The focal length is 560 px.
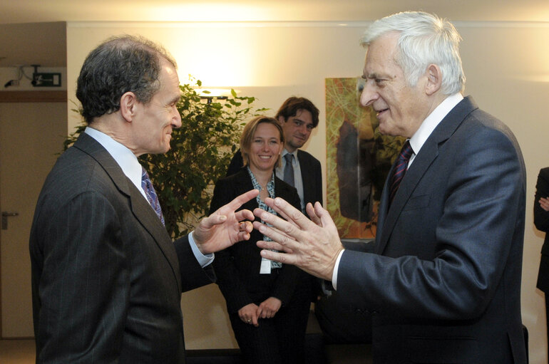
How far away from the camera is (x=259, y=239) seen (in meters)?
3.52

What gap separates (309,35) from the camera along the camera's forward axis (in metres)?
5.66

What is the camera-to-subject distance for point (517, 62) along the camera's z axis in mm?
5711

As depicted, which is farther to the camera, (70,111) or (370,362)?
(70,111)

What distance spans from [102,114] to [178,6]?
12.0 ft

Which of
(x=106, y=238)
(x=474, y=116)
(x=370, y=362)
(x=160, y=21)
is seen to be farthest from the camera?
(x=160, y=21)

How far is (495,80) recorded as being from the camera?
18.7ft

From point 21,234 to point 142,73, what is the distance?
6598 millimetres

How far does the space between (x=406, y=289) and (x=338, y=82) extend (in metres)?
4.35

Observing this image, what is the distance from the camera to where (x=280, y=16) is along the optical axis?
542 cm

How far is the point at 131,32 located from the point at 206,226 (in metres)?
4.05

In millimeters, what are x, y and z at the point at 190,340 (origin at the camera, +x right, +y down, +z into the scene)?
(-847, 1586, 5637)

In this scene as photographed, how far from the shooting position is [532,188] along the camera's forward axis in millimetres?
5727

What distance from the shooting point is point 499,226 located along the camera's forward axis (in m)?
1.50

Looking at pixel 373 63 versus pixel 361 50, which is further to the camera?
pixel 361 50

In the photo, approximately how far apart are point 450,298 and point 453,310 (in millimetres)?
46

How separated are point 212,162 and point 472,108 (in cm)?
311

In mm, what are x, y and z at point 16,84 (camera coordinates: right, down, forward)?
(-3541, -1338, 7707)

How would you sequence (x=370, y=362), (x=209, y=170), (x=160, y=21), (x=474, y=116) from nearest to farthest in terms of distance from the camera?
(x=474, y=116), (x=370, y=362), (x=209, y=170), (x=160, y=21)

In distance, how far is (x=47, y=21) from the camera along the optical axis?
218 inches

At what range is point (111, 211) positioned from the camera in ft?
4.73

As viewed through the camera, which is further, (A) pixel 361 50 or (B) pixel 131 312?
(A) pixel 361 50

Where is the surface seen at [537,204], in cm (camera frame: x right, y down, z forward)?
(224, 19, 479)
